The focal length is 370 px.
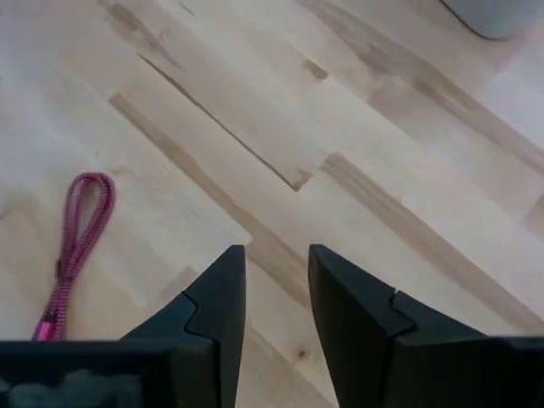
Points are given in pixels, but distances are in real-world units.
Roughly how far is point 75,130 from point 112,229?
0.085 m

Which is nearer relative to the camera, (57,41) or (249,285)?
(249,285)

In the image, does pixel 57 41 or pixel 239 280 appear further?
pixel 57 41

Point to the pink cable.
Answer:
(75,255)

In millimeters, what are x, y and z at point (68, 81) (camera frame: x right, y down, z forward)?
(-162, -98, 283)

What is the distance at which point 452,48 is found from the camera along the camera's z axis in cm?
29.9

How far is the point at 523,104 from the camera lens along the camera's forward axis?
289 mm

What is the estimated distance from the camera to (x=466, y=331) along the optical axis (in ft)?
0.207

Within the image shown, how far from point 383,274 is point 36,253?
244 millimetres

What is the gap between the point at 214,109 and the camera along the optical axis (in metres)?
0.281

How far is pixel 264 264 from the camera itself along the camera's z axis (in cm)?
25.6

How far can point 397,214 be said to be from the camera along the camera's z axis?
267 mm

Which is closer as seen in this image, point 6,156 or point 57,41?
point 6,156

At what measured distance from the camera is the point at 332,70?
29.1cm

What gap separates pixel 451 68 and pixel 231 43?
0.570ft

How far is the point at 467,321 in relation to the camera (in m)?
0.252

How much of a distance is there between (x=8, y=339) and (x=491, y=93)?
1.288 ft

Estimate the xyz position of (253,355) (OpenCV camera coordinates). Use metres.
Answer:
(-0.013, 0.099, 0.242)
